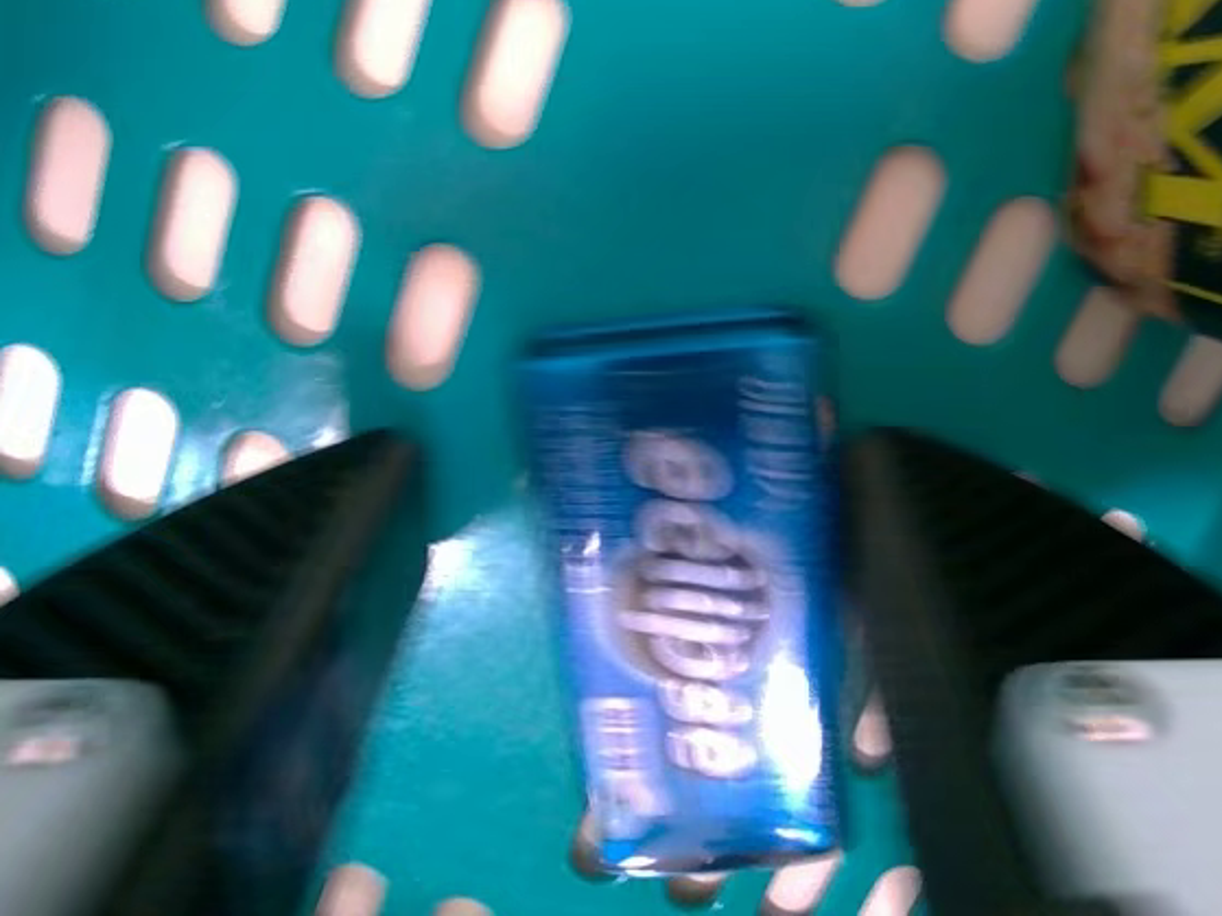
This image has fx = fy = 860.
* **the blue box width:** 4.0 cm
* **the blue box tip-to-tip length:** 8.5 cm
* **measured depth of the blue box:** 12.0 cm
